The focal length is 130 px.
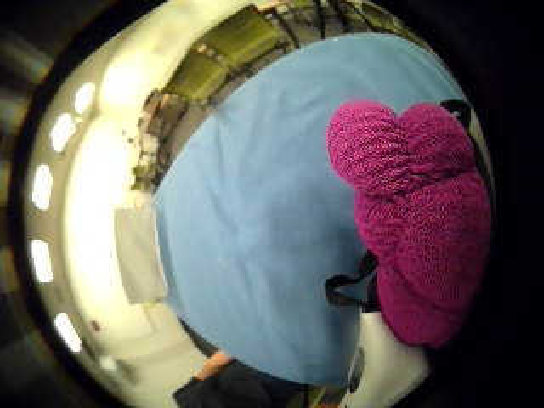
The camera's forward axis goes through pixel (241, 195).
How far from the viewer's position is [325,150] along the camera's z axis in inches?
4.79
